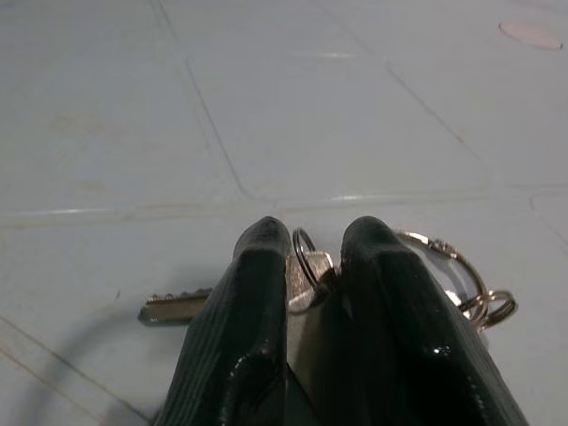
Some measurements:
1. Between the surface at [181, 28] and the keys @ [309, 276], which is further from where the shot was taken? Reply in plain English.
Comparing how far the keys @ [309, 276] and the surface at [181, 28] are from the camera, the farther is the surface at [181, 28].
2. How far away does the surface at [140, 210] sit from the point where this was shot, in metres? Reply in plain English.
The surface at [140, 210] appears at a camera distance of 0.12 metres.
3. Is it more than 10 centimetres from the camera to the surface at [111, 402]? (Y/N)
N.
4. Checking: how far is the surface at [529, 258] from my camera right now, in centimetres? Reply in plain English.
The surface at [529, 258] has a depth from the camera of 12 centimetres.
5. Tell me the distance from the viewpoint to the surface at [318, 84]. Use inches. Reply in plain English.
The depth of the surface at [318, 84] is 7 inches.
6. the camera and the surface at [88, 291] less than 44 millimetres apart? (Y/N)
N.
